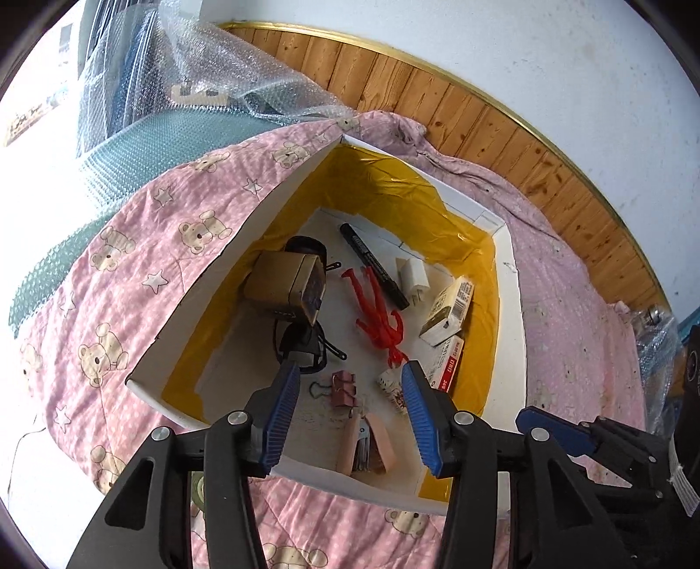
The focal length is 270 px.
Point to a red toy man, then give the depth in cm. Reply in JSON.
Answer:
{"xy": [379, 315], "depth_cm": 28.5}

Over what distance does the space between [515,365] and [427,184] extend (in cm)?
21.4

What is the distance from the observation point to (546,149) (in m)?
0.438

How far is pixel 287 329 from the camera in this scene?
0.758ft

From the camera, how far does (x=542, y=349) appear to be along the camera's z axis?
0.364 meters

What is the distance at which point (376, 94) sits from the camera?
20.30 inches

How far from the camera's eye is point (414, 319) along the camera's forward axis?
308 millimetres

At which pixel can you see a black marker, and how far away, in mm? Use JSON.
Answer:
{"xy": [372, 263], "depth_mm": 320}

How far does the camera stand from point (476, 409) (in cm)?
19.2

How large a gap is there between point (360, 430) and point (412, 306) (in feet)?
0.533

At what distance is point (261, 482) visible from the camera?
0.176m

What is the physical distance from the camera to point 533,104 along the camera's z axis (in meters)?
0.381

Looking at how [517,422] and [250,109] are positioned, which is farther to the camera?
[250,109]

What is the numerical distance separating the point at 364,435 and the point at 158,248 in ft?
0.974

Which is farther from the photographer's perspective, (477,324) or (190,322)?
(477,324)

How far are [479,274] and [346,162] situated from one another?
20.7cm

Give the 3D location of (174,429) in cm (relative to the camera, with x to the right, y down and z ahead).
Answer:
(-14.8, 11.2, 17.1)

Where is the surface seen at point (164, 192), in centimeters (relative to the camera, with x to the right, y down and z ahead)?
(-24.6, -13.8, 27.4)

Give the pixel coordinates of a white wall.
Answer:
(547, 48)

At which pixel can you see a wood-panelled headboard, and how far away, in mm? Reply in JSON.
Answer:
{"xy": [460, 105], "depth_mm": 464}

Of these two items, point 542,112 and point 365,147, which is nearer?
point 365,147

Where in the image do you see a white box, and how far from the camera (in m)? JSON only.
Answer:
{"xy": [193, 302], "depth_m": 0.134}
